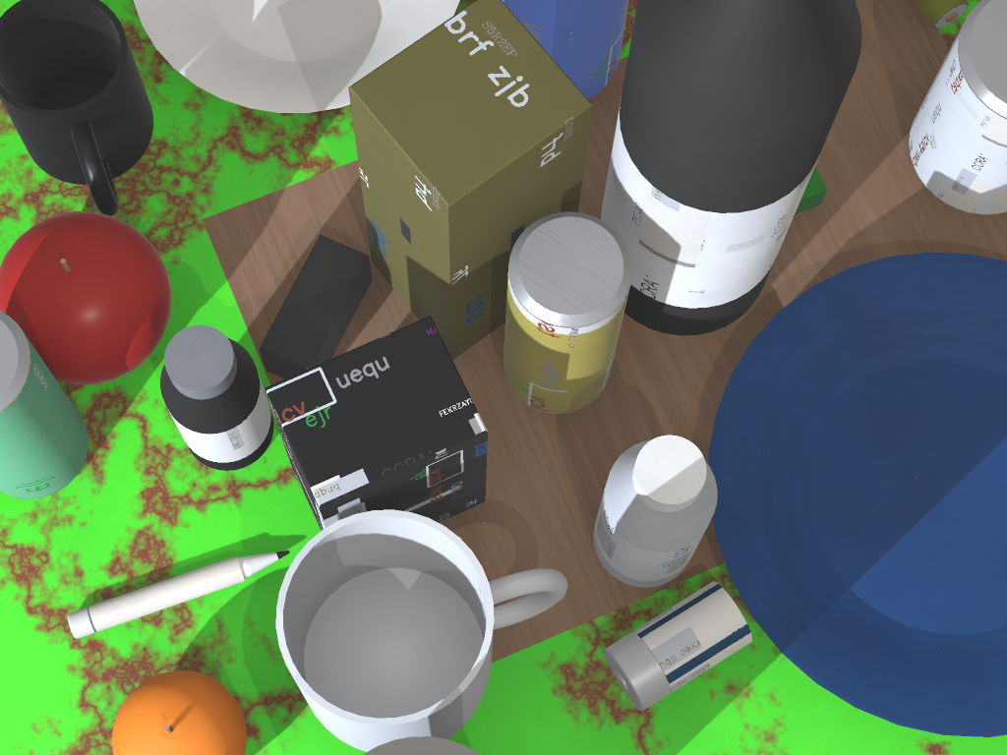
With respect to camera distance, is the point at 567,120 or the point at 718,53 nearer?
the point at 718,53

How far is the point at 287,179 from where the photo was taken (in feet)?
3.114

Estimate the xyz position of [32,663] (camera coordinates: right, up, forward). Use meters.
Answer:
(-0.220, -0.134, 0.871)

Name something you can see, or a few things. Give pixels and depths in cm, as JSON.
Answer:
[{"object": "can", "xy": [564, 310], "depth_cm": 78.7}, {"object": "bottle", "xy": [654, 510], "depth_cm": 78.8}]

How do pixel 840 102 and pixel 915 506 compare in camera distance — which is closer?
pixel 840 102

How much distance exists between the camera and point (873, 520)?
2.936ft

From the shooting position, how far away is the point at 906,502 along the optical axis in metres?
0.898

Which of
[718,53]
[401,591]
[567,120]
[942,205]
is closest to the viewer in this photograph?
[718,53]

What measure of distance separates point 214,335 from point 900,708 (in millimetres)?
353

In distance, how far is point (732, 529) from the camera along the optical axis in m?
0.875

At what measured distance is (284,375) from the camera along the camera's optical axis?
90.8 cm

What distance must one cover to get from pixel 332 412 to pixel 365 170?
0.368 ft

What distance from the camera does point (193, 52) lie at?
3.128ft

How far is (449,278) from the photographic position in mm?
812

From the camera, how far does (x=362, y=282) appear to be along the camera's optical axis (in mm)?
912

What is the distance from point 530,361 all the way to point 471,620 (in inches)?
5.05

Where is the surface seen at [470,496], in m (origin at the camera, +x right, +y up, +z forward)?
(-0.015, -0.056, 0.875)

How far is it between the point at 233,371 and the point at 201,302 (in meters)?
0.126
